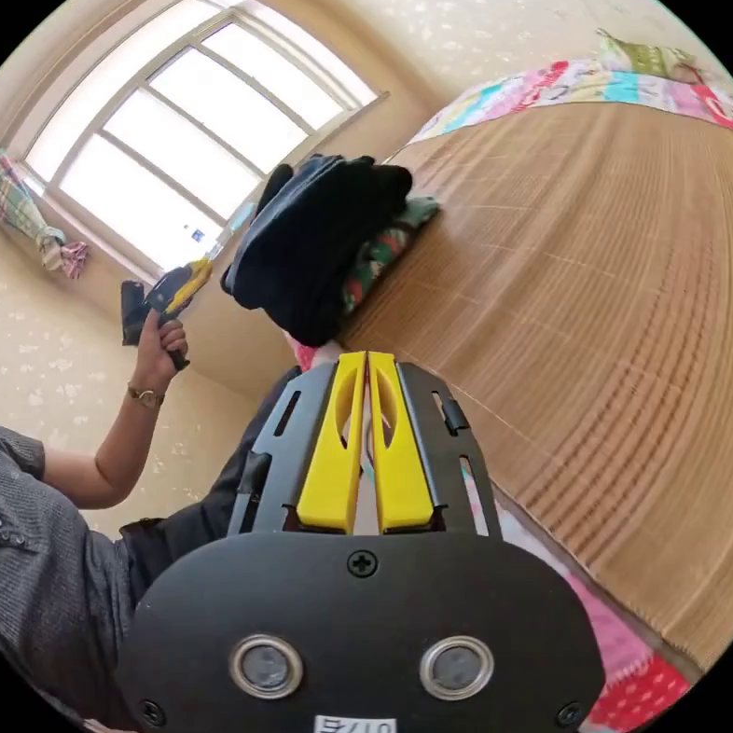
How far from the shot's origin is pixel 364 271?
0.49m

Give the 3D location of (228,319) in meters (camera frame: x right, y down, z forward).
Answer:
(-0.986, -0.335, 1.680)

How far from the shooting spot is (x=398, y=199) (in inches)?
19.38

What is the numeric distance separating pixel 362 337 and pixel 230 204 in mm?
1753

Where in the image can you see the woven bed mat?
(623, 297)

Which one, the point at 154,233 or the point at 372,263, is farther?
the point at 154,233

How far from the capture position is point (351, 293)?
0.50 metres

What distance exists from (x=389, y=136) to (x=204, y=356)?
2.13m

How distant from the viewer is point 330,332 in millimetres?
525

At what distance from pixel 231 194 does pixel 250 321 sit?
3.081 feet

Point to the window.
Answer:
(194, 134)

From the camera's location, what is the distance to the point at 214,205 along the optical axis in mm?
1439

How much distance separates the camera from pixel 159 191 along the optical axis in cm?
122.1

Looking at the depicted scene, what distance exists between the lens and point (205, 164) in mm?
1276

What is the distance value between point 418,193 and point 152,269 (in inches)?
71.71

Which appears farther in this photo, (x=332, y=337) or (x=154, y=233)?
(x=154, y=233)

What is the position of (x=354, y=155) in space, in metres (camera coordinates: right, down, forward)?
(-0.072, -1.473, 1.469)

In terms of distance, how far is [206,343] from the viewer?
66.65 inches

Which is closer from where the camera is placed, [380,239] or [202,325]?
[380,239]
